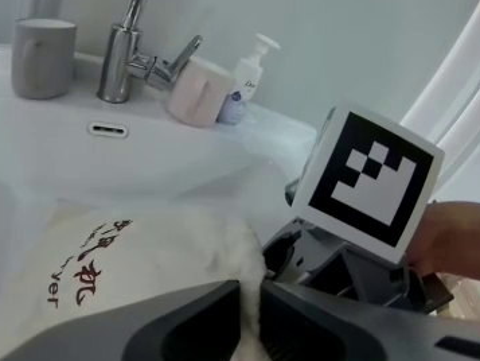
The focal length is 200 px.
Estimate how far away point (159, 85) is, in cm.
27.2
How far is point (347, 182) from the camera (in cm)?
8.9
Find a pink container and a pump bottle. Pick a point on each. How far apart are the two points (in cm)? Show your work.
Pink container: at (195, 94), depth ≈ 27.1 cm
Pump bottle: at (246, 80), depth ≈ 32.2 cm
Gap across the image ≈ 8.9 cm
Depth gap = 32.2 - 27.1 = 5.1 cm
Total distance = sqrt(gap across the image^2 + depth gap^2) = sqrt(8.9^2 + 5.1^2) = 10.3 cm
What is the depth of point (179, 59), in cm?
25.8
